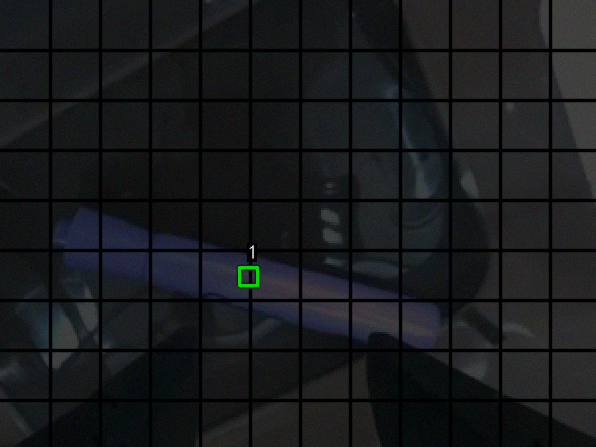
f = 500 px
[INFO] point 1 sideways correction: left by 9 millimetres
